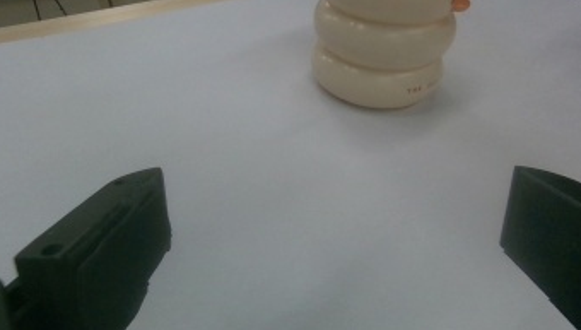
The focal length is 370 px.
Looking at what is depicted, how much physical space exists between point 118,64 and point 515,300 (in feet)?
1.056

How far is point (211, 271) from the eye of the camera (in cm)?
17.7

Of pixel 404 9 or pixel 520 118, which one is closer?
pixel 404 9

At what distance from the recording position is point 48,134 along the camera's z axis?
0.244 m

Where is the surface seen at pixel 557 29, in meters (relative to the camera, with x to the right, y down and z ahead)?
(0.294, -0.149, 0.396)

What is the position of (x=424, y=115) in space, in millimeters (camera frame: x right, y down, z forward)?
(99, -37, 272)

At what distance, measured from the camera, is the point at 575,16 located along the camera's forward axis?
42.7 cm

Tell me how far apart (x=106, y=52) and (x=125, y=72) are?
0.044m

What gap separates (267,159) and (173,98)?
98mm

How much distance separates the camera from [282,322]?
0.526ft

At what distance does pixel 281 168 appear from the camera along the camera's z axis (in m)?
0.228

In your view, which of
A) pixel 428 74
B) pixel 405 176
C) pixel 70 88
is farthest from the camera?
pixel 70 88

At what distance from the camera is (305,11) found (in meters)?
0.409

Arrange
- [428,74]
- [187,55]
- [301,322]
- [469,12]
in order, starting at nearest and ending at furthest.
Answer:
[301,322], [428,74], [187,55], [469,12]

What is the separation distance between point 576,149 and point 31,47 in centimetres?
44.3

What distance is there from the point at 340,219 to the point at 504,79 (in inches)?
8.69

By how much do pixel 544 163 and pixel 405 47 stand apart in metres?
0.119

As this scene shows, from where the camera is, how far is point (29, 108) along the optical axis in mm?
264

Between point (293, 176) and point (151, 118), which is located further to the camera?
point (151, 118)

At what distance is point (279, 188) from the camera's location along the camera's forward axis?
216 millimetres

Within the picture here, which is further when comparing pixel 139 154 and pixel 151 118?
pixel 151 118

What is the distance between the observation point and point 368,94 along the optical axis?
261 mm

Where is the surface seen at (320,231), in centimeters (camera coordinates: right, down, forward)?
(1.6, 3.5, 19.5)
